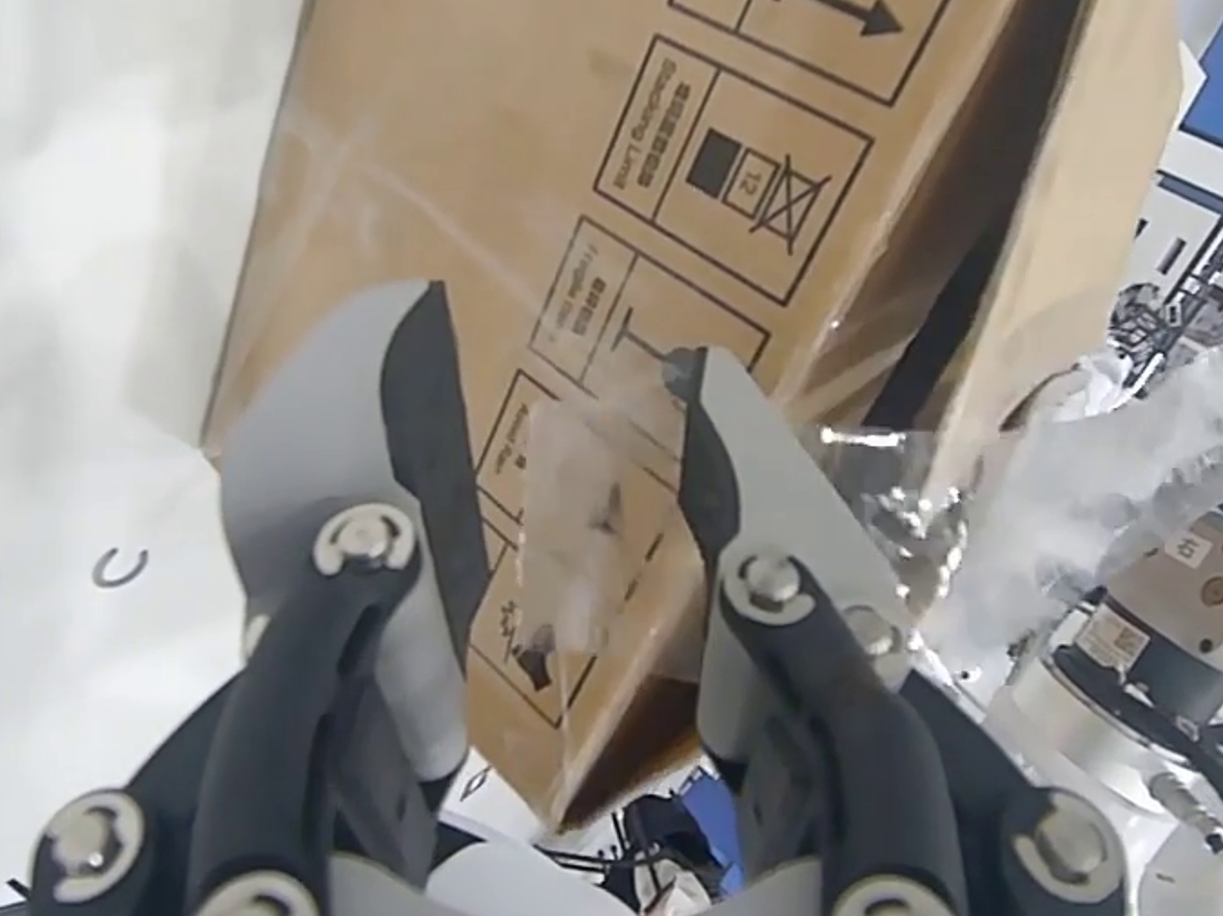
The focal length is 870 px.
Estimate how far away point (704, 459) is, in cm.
11.6
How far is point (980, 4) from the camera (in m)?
0.132
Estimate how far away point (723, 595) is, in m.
0.087
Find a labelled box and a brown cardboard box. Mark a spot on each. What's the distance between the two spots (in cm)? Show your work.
Labelled box: at (712, 156), depth ≈ 16.2 cm
Brown cardboard box: at (761, 24), depth ≈ 15.3 cm
Gap in the image plane ≈ 2.3 cm
Depth gap = 16.2 - 15.3 = 0.9 cm
Straight-line distance = sqrt(gap in the image plane^2 + depth gap^2) = sqrt(2.3^2 + 0.9^2) = 2.5 cm
